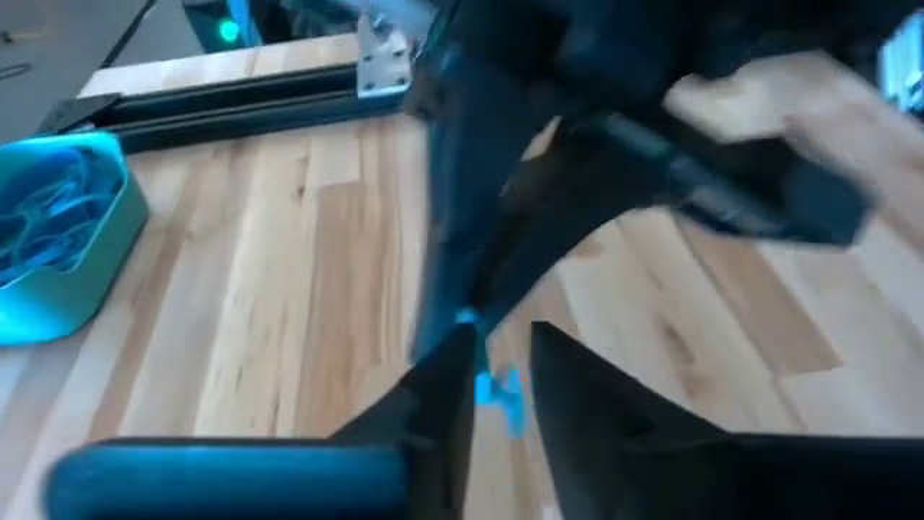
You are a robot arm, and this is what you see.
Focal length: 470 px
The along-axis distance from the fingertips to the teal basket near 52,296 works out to 6.2 in.
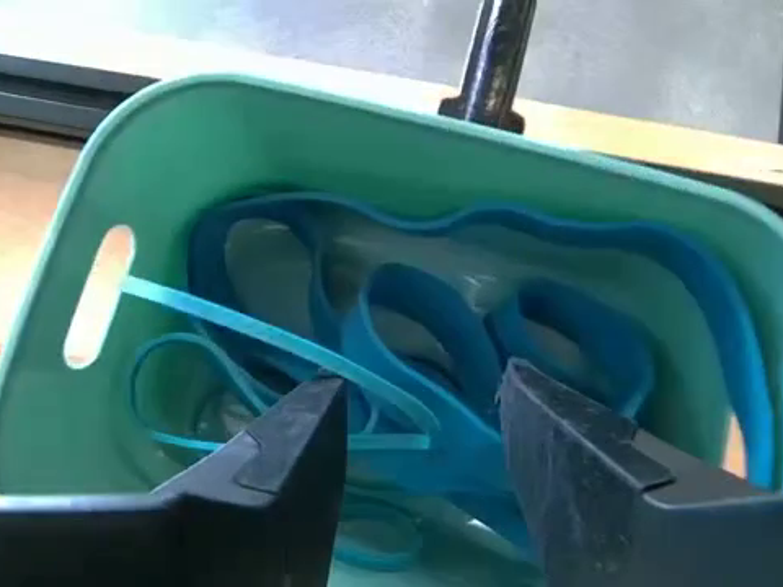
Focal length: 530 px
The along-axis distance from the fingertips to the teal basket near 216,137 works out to 1.3 in.
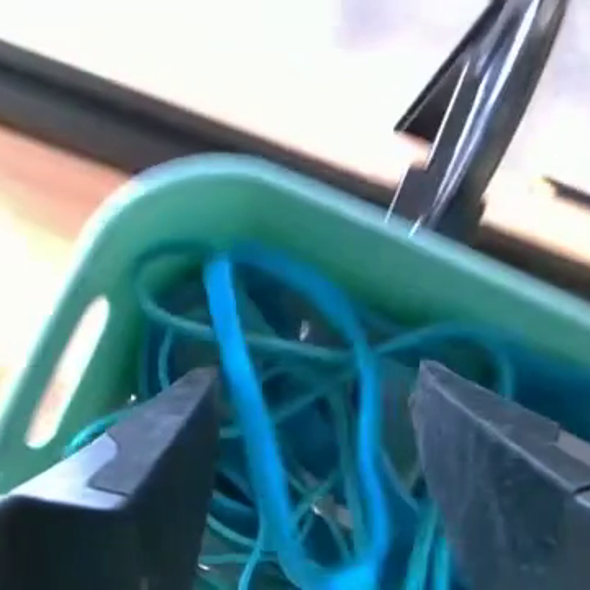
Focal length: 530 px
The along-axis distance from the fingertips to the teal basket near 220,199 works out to 0.7 in.
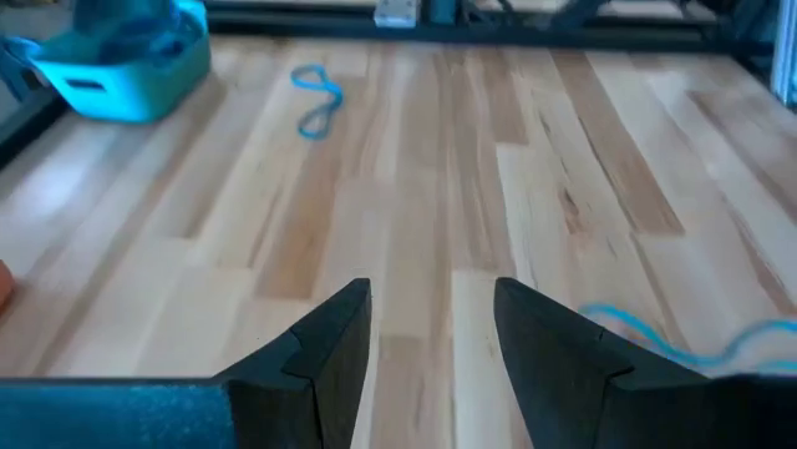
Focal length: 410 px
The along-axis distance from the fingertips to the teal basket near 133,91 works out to 10.3 in.
